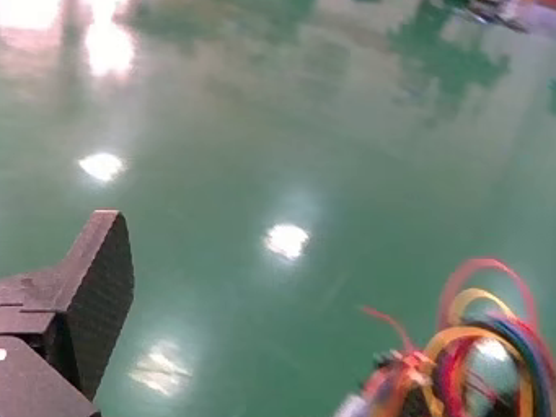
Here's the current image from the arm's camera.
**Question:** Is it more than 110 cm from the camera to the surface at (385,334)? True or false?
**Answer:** True.

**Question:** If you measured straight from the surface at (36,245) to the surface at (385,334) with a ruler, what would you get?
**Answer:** Roughly 93 cm.

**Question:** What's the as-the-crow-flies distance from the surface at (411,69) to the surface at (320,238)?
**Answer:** Roughly 163 cm.

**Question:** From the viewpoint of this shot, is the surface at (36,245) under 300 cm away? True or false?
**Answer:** True.

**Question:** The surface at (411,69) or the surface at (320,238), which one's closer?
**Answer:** The surface at (320,238).

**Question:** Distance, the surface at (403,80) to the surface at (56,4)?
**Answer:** Roughly 164 cm.

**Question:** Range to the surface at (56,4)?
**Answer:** Roughly 328 cm.

